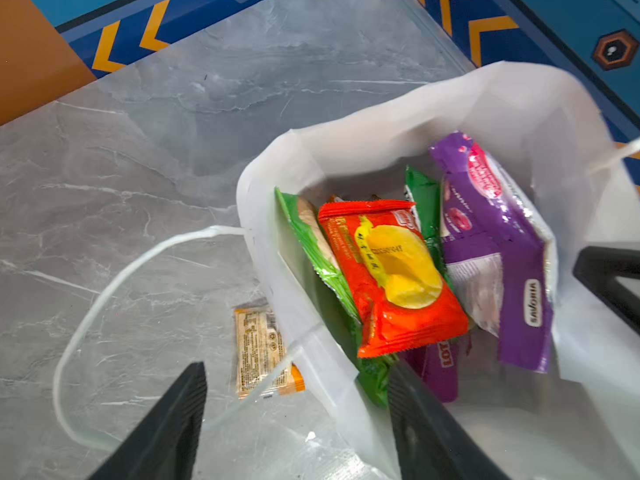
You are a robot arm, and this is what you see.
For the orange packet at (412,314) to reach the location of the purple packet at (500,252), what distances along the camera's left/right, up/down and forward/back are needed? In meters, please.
0.049 right; 0.038 up; 0.011 back
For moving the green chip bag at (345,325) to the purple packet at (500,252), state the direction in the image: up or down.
up
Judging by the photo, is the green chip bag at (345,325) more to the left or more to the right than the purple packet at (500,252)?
left
